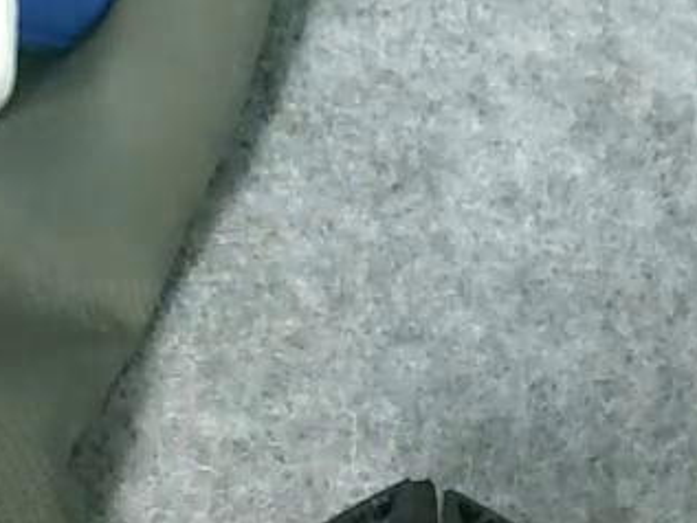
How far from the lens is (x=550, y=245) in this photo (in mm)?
136

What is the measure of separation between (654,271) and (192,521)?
0.238ft

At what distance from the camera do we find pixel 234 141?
0.149 m

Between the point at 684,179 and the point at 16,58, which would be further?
the point at 16,58

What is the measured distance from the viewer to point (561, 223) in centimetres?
13.6

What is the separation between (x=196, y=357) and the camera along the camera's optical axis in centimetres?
14.4

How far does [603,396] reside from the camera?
0.131m

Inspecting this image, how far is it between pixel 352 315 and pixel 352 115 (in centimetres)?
2.9

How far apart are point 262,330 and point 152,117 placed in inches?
1.35

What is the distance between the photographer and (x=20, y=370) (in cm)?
14.5

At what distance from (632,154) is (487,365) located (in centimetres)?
3.6

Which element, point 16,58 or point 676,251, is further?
point 16,58

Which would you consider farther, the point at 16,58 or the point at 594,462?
the point at 16,58

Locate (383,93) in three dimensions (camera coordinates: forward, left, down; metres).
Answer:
(0.145, -0.005, -0.024)

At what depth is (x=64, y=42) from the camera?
0.155 metres

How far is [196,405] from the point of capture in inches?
5.60

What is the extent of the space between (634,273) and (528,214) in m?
0.017

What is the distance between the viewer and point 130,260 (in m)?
0.148

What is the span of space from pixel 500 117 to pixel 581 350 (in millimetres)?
35

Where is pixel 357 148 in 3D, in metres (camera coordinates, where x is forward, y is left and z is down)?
(0.144, -0.001, -0.016)

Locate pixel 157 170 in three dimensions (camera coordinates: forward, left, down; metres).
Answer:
(0.149, 0.027, -0.013)
